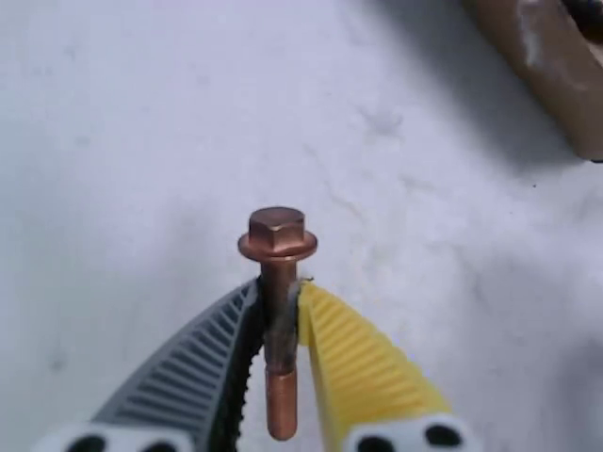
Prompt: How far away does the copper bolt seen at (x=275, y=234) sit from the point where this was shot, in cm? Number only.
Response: 11.3

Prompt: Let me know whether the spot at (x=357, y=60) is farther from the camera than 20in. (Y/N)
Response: N

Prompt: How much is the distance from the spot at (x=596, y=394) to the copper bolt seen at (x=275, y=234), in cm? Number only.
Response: 17.5

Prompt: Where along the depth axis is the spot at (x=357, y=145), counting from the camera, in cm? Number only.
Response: 18.3

